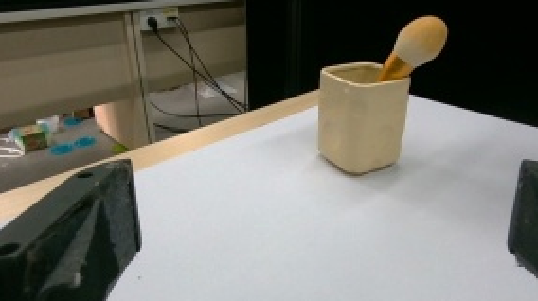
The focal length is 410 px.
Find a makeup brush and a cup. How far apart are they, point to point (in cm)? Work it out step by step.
Makeup brush: at (423, 35), depth ≈ 41.9 cm
Cup: at (362, 103), depth ≈ 42.8 cm
Difference in the image plane ≈ 9.2 cm
Depth difference = 42.8 − 41.9 = 0.9 cm
Total distance = √(difference in the image plane² + depth difference²) = √(9.2² + 0.9²) = 9.2 cm
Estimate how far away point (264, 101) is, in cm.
167.8
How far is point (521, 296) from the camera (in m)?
0.32
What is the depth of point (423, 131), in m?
0.60
